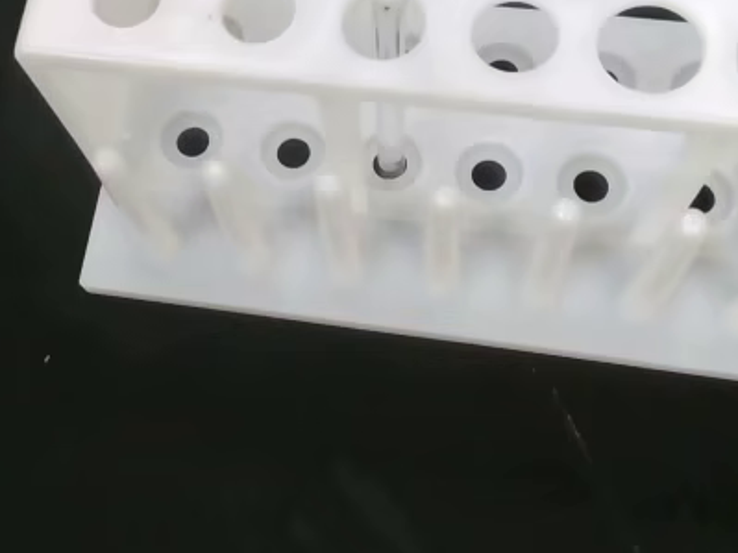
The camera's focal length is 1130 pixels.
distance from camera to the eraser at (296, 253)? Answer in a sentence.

I can't answer that: there isn't an eraser in the photo.

